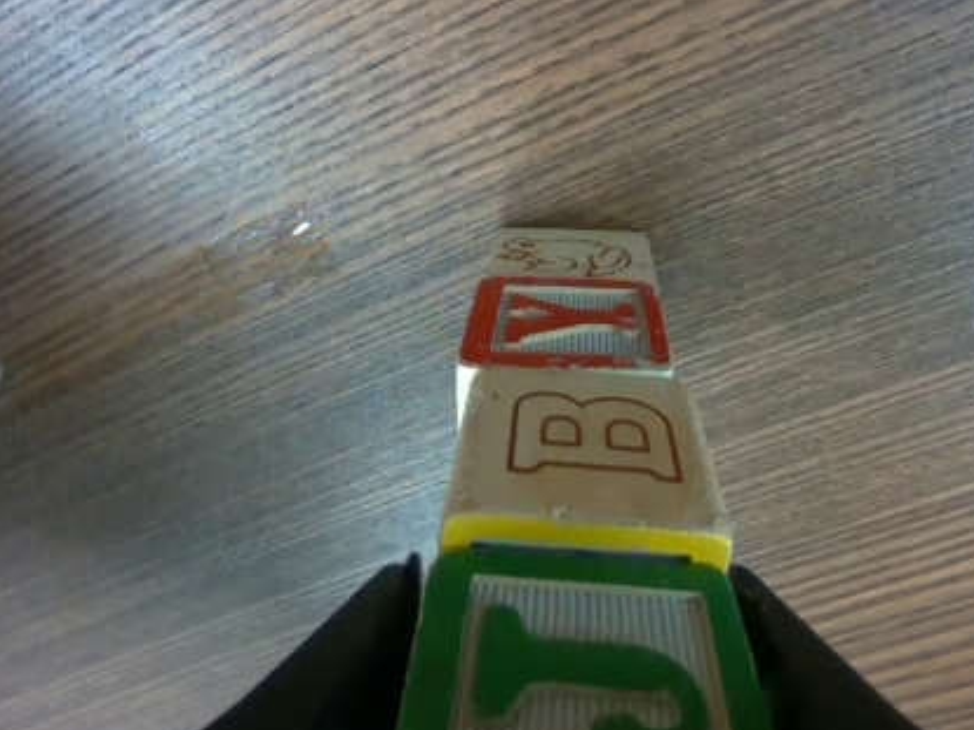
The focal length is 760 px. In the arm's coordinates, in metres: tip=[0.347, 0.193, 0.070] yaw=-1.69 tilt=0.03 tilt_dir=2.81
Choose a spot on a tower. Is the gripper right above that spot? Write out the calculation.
Tower: at (564, 454)
Spot straight below the gripper: (571, 320)
Offset right in the picture ~ 0.000 m
Offset up in the picture ~ 0.022 m (measured in the arm's xy plane; from this camera angle, the point appears below the landing spot)
Picture right, in the arm's axes = (cos(yaw), sin(yaw)) = (cos(-1.69), sin(-1.69)) = (-0.119, -0.993)
Picture up, in the arm's axes = (-sin(yaw), cos(yaw)) = (0.993, -0.119)
Move = offset right * picture right + offset up * picture up = 0.000 * (-0.119, -0.993) + 0.022 * (0.993, -0.119) = (0.022, -0.003) m
New position = tip + move = (0.347, 0.193) + (0.022, -0.003) = (0.369, 0.190) m
Length of the move = sqrt(0.022**2 + (-0.003)**2) = 0.022 m
Lined up (within 0.02 m)? 0.022 >= 0.02, so no
